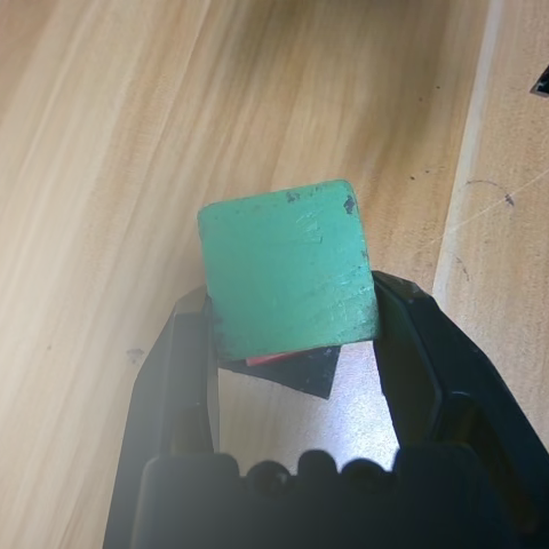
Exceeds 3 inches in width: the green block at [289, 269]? No
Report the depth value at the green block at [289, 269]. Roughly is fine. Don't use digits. Five inches
